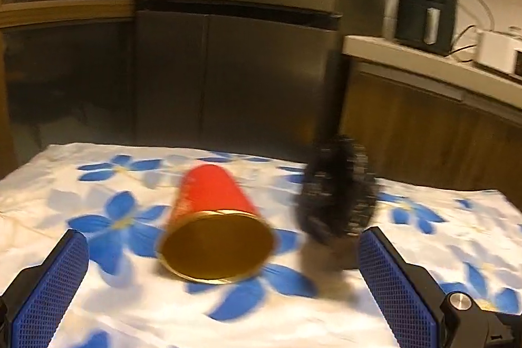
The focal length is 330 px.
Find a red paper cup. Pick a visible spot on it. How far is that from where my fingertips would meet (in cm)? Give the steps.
Where the fingertips would meet: pixel (222, 229), depth: about 13.1 cm
Red paper cup: pixel (217, 238), depth: about 23.0 cm
Forward = object depth - fingertip depth = 23.0 - 13.1 = 9.9 cm
Right of the fingertips: about -0.3 cm
Down from the fingertips: about 3.3 cm
Straight-line distance = sqrt(forward^2 + right^2 + down^2) = sqrt(9.9^2 + (-0.3)^2 + 3.3^2) = 10.4 cm
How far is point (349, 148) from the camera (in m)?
0.28
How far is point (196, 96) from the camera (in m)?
0.98
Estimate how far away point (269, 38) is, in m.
0.78
